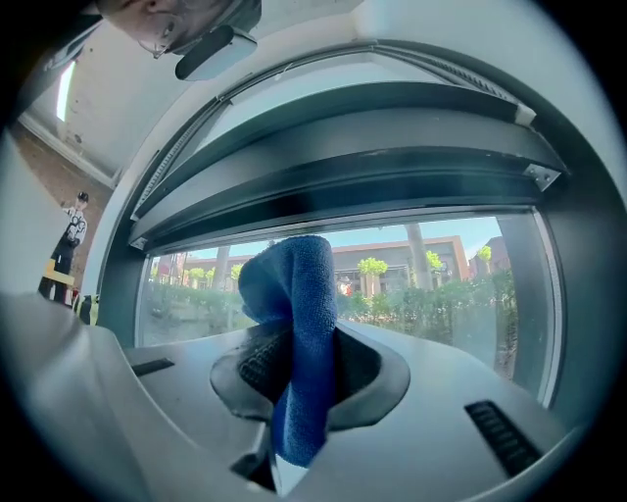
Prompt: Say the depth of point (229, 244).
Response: 23.0 cm

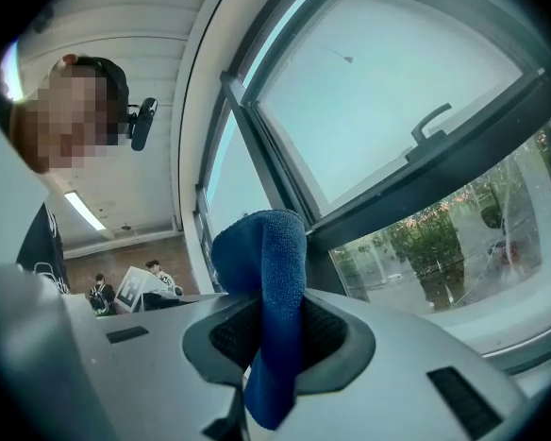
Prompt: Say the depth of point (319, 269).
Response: 46.6 cm

